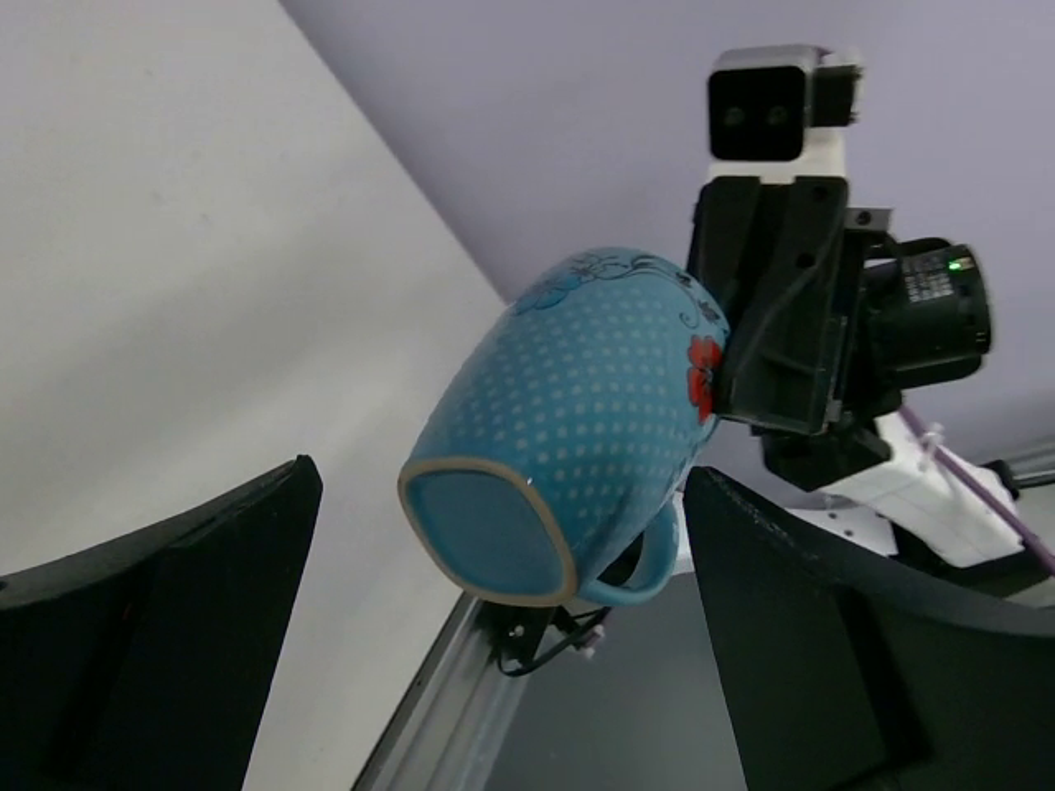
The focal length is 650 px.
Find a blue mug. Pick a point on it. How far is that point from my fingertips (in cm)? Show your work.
Where the fingertips would meet: at (499, 476), depth ≈ 14.9 cm
Blue mug: at (554, 452), depth ≈ 15.4 cm
Forward = object depth - fingertip depth = 15.4 - 14.9 = 0.5 cm
Right of the fingertips ≈ 1.3 cm
Down from the fingertips ≈ -0.5 cm
Distance = √(forward² + right² + down²) = √(0.5² + 1.3² + (-0.5)²) = 1.5 cm
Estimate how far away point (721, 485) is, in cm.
12.7
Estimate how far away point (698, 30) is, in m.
0.597
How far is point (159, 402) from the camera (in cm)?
43.0
